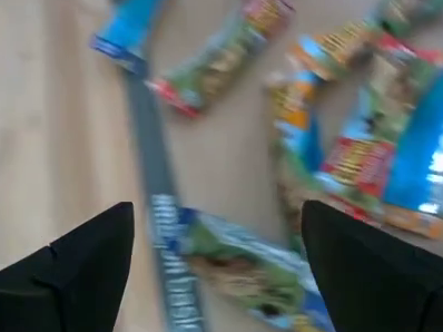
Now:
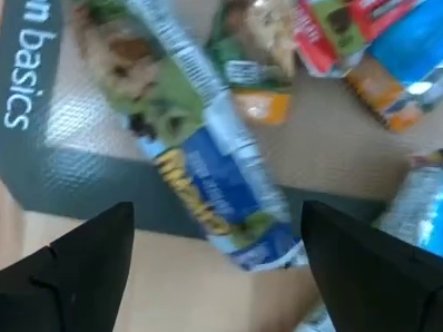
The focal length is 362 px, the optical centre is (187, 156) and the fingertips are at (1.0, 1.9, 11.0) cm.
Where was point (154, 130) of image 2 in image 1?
[278, 309]
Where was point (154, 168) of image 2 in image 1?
out of view
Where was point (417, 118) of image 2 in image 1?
out of view
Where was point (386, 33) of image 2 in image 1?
[386, 187]
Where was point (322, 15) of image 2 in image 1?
[345, 196]
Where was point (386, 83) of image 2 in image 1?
[405, 212]
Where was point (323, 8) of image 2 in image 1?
[344, 192]
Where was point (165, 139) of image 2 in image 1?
[289, 311]
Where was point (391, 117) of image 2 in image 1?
[425, 230]
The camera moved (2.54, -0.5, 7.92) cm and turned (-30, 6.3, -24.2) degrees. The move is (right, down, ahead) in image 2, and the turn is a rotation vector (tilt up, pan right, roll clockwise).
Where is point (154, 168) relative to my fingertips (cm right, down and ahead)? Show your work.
Same point in image 1: out of view, so can't triangulate
Depth by eye ≈ 14.5 cm
Right of the camera = (x - centre x) · depth / focal length = (154 - 187) · 14.5 / 362 = -1.3 cm
Down from the camera = (y - centre y) · depth / focal length = (168 - 156) · 14.5 / 362 = 0.5 cm
Offset = (right, down, depth) - fingertips = (-1.3, 0.5, 14.5) - (1.0, 1.9, 11.0) = (-2.3, -1.4, 3.5) cm
Would closing now pinch that exact spot? no
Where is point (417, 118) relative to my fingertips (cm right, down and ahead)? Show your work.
Same point in image 1: out of view, so can't triangulate
Depth by eye ≈ 13.7 cm
Right of the camera = (x - centre x) · depth / focal length = (417 - 187) · 13.7 / 362 = 8.7 cm
Down from the camera = (y - centre y) · depth / focal length = (118 - 156) · 13.7 / 362 = -1.4 cm
Offset = (right, down, depth) - fingertips = (8.7, -1.4, 13.7) - (1.0, 1.9, 11.0) = (7.7, -3.3, 2.7) cm
Would closing now pinch that exact spot? no
